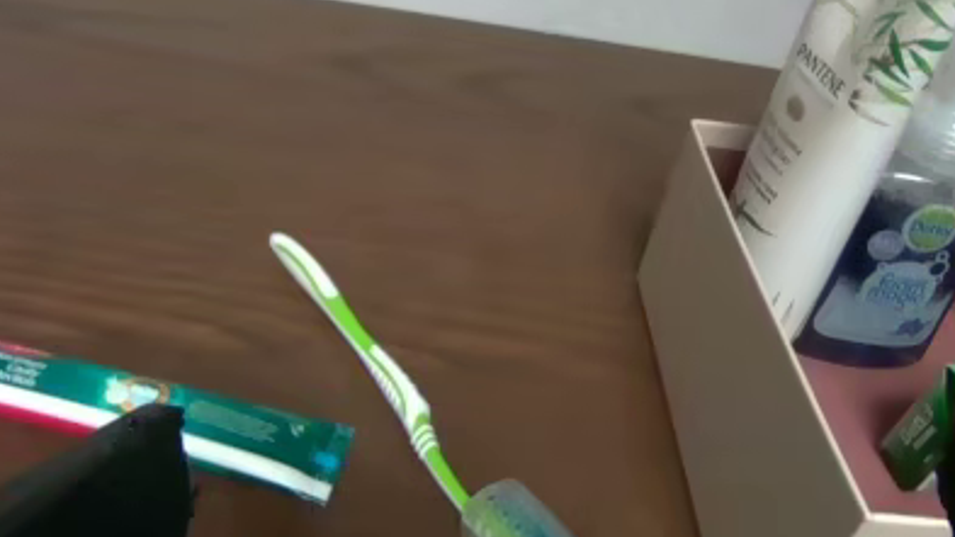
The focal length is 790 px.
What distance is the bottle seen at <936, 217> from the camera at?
0.321 meters

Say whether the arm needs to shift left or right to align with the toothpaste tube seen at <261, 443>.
left

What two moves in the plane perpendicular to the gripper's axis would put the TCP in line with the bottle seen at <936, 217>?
0.158 meters to the right, then 0.089 meters down

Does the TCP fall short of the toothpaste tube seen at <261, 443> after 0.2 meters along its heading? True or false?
false

